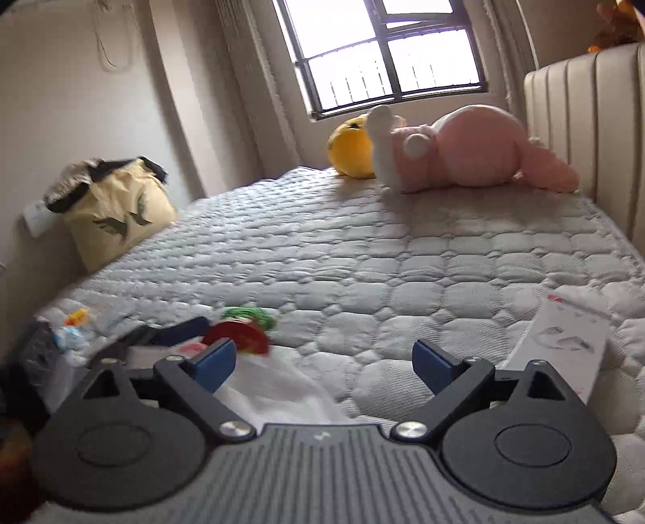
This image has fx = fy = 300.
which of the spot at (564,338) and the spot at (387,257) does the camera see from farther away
The spot at (387,257)
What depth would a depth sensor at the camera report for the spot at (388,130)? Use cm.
~64.7 cm
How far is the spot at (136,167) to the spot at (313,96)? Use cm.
~148.6 cm
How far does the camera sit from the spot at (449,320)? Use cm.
~30.6 cm
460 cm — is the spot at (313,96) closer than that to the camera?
Yes
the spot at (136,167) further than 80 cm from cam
Yes
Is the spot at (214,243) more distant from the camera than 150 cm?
No
